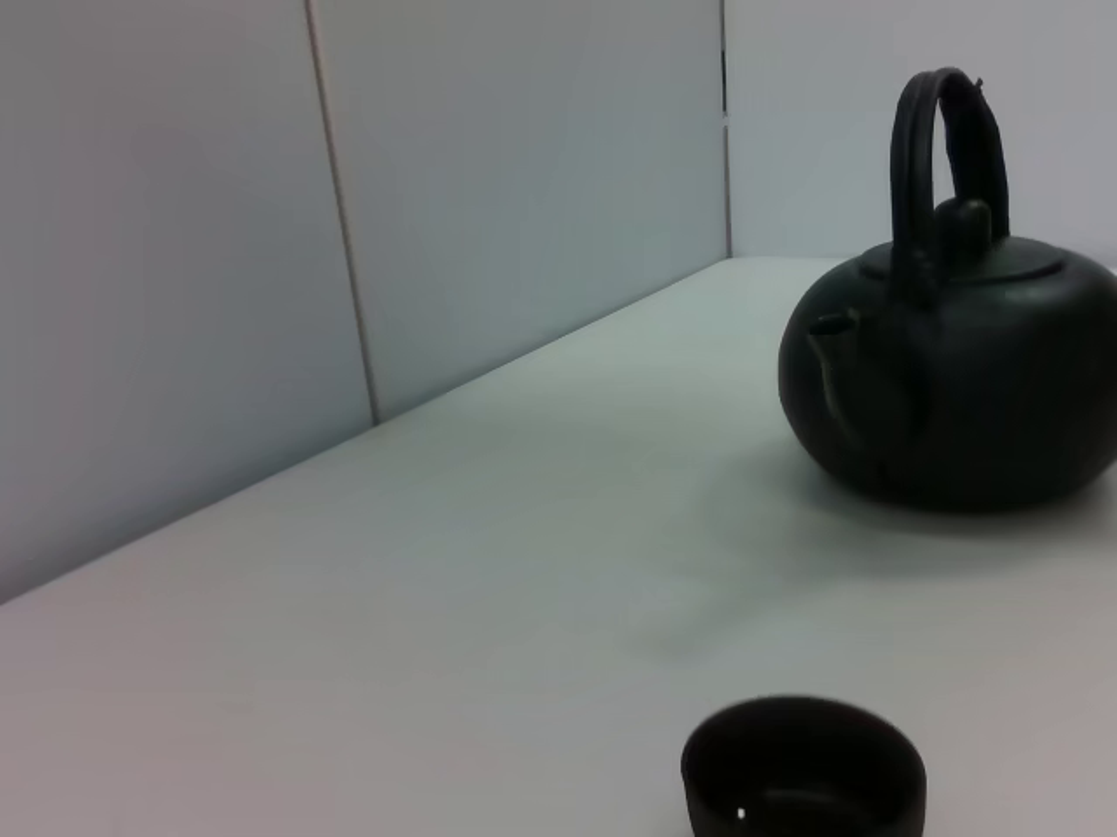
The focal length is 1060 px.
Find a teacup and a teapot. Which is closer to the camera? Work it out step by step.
Teacup: at (803, 789), depth ≈ 25.4 cm
Teapot: at (960, 393), depth ≈ 36.1 cm
Compare the depths: 25.4 < 36.1
Closer: teacup
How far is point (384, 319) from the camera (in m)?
0.555
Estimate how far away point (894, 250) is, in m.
0.372
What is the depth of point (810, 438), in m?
0.412
